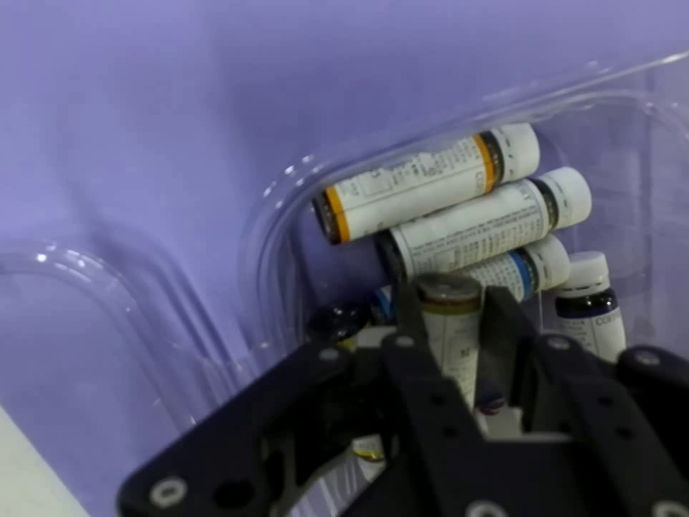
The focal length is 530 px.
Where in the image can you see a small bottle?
[455,337]

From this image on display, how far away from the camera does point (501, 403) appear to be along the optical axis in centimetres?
23.8

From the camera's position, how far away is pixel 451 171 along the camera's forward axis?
0.17m

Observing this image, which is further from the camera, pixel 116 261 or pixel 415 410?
pixel 116 261

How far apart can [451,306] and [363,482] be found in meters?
0.11

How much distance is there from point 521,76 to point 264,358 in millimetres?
146

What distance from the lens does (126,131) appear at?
0.555ft

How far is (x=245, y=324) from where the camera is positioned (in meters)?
0.20

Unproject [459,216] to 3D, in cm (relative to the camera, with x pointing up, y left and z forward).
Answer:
(1.5, -4.1, 18.5)

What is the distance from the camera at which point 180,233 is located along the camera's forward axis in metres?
0.18

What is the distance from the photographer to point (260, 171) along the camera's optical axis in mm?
183

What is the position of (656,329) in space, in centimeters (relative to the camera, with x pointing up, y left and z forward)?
(-3.6, -15.5, 25.8)

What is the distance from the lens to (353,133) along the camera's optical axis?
18.6cm

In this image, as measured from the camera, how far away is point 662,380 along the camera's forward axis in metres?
0.11

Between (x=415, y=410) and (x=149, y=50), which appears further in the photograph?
(x=149, y=50)

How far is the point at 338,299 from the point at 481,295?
0.195 ft
